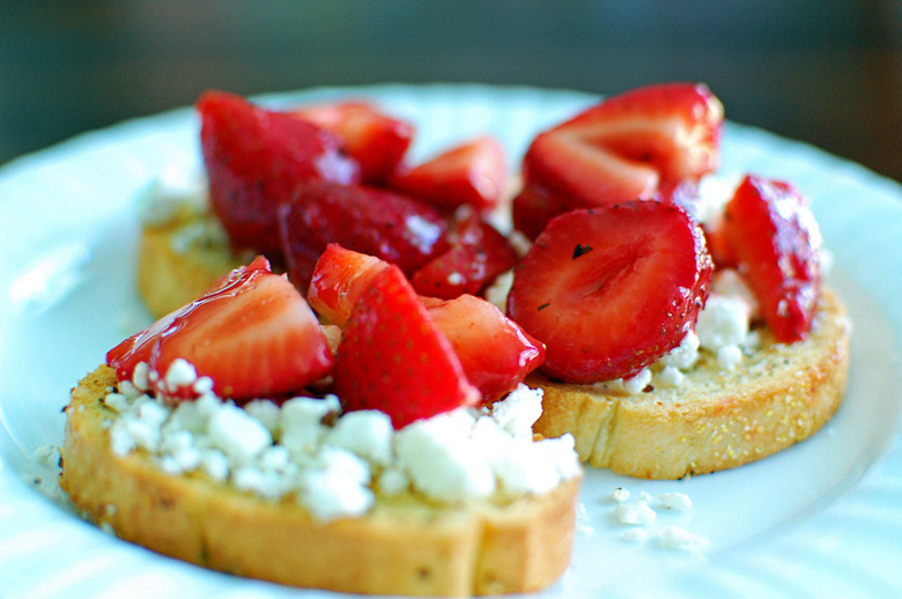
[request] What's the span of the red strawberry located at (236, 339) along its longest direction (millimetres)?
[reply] 32mm
